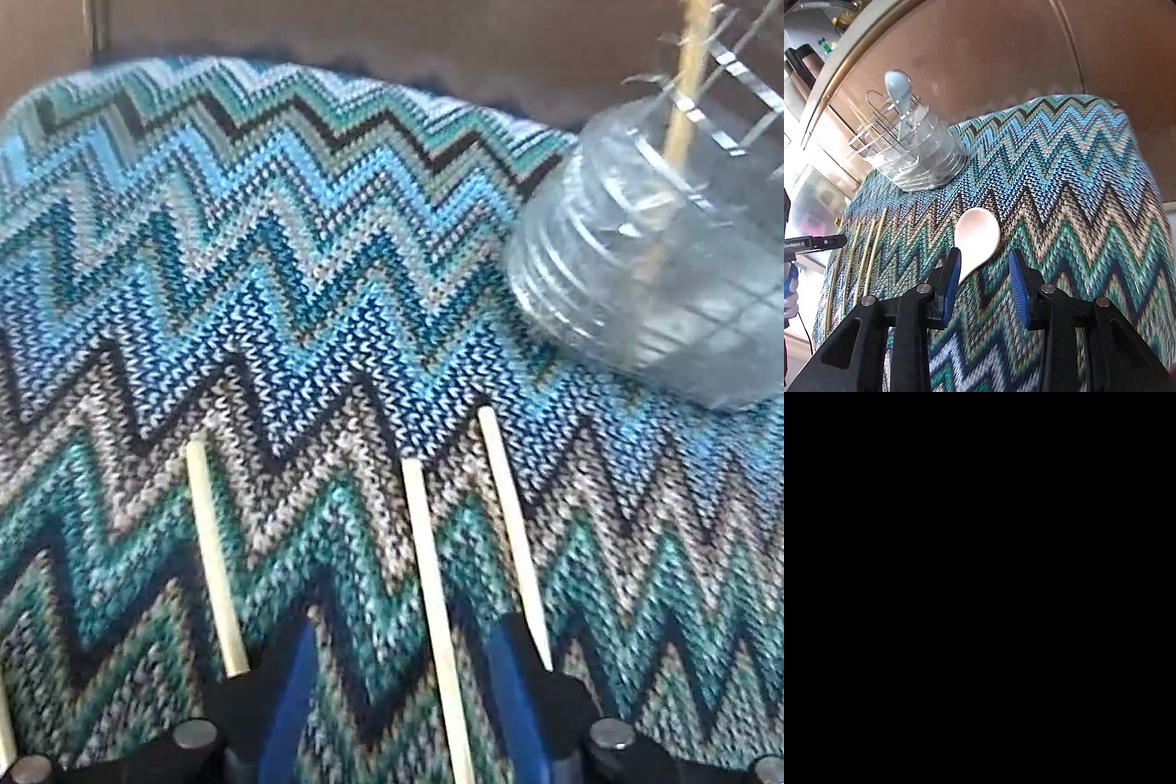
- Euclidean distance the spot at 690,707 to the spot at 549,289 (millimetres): 166
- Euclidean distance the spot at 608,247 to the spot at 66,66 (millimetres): 323
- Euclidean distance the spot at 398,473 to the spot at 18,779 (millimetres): 140
